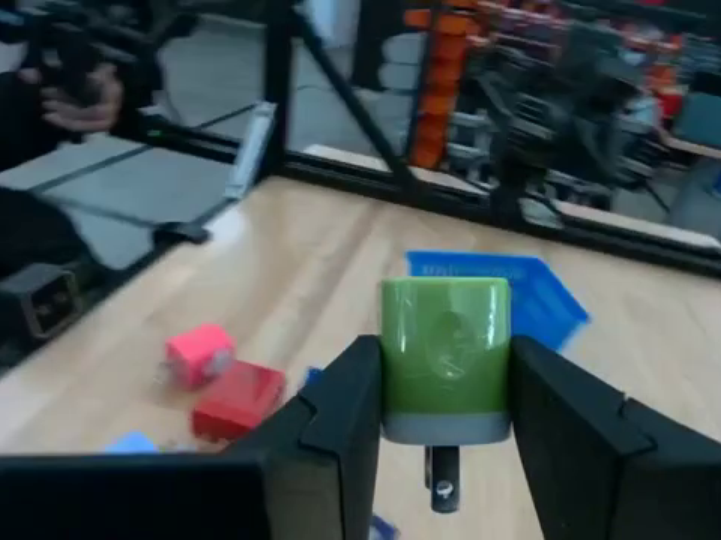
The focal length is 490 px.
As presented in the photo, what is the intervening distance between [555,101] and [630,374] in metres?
0.295

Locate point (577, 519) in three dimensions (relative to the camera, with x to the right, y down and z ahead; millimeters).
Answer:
(32, 37, 69)

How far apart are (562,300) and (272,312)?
0.922 feet

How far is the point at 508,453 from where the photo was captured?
360 millimetres

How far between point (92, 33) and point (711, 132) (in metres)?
2.108

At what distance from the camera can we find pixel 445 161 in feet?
7.536

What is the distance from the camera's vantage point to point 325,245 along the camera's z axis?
59.5 centimetres

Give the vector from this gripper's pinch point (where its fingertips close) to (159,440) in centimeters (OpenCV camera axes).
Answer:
(-15.4, 9.6, 22.9)

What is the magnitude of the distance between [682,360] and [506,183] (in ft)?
1.063

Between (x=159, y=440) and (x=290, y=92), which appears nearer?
(x=159, y=440)

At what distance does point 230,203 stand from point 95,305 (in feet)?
0.818

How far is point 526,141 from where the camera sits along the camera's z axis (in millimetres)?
508

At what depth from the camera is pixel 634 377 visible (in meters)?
0.451

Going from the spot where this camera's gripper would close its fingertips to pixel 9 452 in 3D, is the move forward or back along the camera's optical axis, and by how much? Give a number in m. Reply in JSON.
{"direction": "forward", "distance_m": 0.210}

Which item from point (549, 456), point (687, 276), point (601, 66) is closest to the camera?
point (549, 456)

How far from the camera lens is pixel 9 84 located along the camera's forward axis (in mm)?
645

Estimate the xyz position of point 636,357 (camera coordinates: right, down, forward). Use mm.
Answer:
(285, 91, 480)

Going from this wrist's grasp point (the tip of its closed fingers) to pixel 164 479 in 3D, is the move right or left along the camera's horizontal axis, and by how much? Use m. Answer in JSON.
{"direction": "left", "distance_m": 0.033}

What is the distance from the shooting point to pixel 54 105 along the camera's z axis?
0.621 metres

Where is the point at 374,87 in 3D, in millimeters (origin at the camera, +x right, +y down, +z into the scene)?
(109, -1323, 3523)

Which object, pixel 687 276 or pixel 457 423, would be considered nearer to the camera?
pixel 457 423

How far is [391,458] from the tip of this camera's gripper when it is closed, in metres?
0.264

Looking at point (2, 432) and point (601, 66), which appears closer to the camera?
point (2, 432)

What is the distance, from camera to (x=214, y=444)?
1.104 feet

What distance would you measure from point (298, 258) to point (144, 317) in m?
0.177

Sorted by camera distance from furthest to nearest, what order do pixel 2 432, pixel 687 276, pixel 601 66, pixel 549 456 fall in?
pixel 687 276, pixel 601 66, pixel 2 432, pixel 549 456

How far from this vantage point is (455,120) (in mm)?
2162
